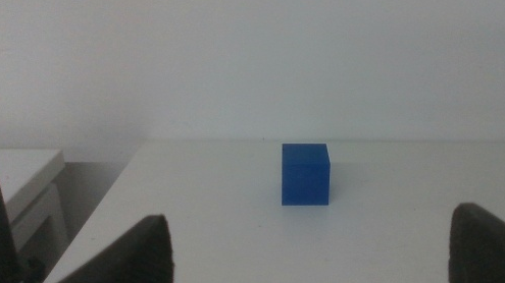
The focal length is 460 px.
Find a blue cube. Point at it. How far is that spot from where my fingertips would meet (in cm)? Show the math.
Where the fingertips would meet: pixel (319, 238), depth ≈ 11.9 cm
Blue cube: pixel (307, 175), depth ≈ 47.9 cm
Ahead = object depth - fingertip depth = 47.9 - 11.9 = 36.0 cm
Right of the fingertips ≈ -0.1 cm
Down from the fingertips ≈ 2.2 cm
Total distance = √(ahead² + right² + down²) = √(36.0² + (-0.1)² + 2.2²) = 36.1 cm
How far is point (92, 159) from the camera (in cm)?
66.9
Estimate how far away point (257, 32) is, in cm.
59.3
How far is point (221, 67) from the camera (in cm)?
61.3
